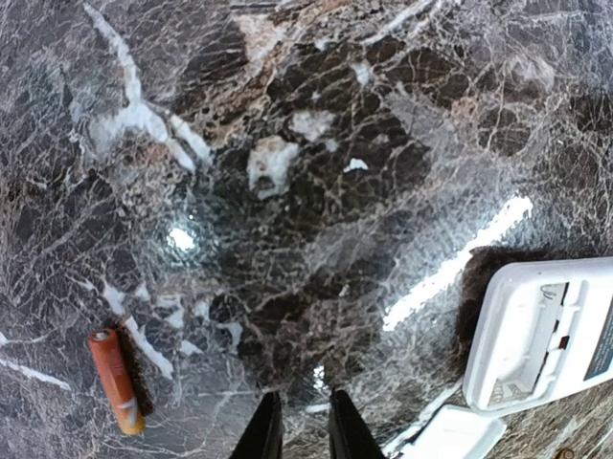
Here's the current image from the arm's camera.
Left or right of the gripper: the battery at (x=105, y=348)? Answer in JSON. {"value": "left"}
